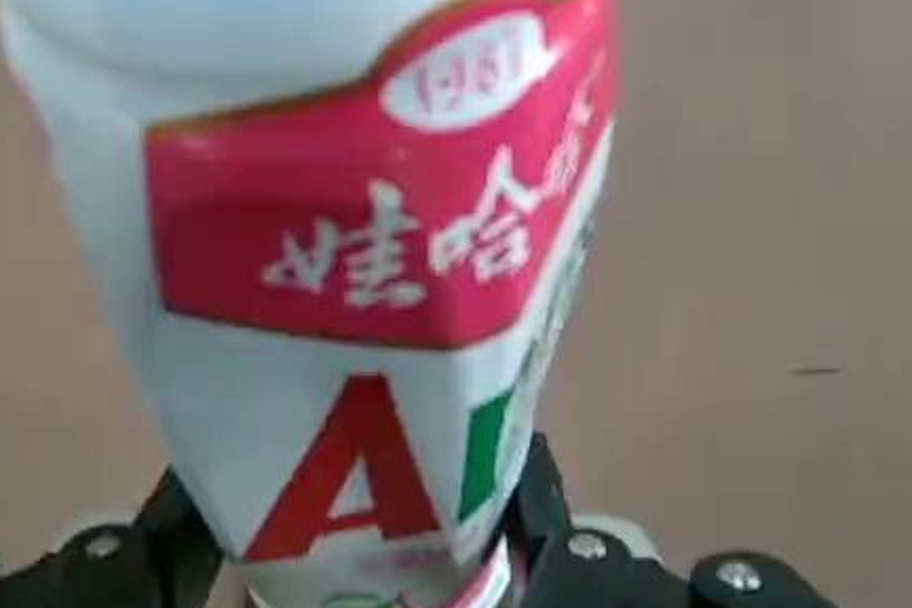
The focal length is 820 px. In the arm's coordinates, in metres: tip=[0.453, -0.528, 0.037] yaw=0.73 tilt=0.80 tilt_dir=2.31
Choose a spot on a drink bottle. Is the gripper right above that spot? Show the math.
Drink bottle: at (349, 172)
Spot straight below the gripper: (372, 469)
Gap right in the picture ~ 0.007 m (measured in the arm's xy plane; from this camera angle, the point appears left of the landing spot)
Gap up in the picture ~ -0.019 m (measured in the arm's xy plane; from this camera angle, the point appears above the landing spot)
Picture right, in the arm's axes = (cos(yaw), sin(yaw)) = (cos(0.73), sin(0.73)) = (0.745, 0.667)
Picture up, in the arm's axes = (-sin(yaw), cos(yaw)) = (-0.667, 0.745)
Move = gap right * picture right + gap up * picture up = 0.007 * (0.745, 0.667) + (-0.019) * (-0.667, 0.745) = (0.018, -0.009) m
New position = tip + move = (0.453, -0.528) + (0.018, -0.009) = (0.471, -0.537) m
Distance to move = sqrt(0.018**2 + (-0.009)**2) = 0.02012 m
Lined up (within 0.02 m)? 0.02012 >= 0.02, so no
